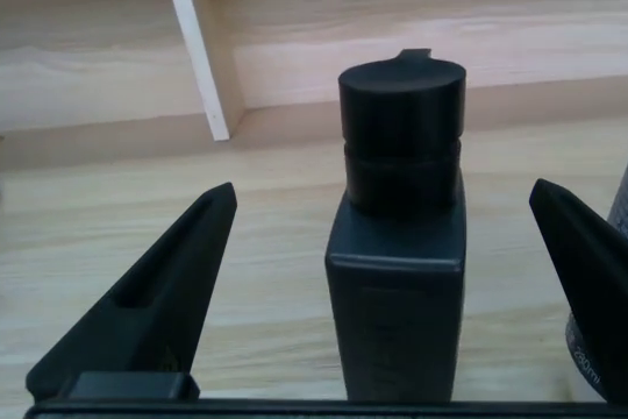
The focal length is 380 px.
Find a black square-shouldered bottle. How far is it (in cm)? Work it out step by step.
Position in the image: (397, 242)
Opposite edges: (333, 224), (466, 227)
Size in pixels = √((466 - 333)² + (227 - 224)²) = 133 px
Physical size ≈ 3.3 cm
Depth = focal length × physical size / size in pixels = 380 × 3.3 / 133 = 9.4 cm
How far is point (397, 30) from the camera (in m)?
0.45
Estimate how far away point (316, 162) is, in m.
0.33
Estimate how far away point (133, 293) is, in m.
0.08
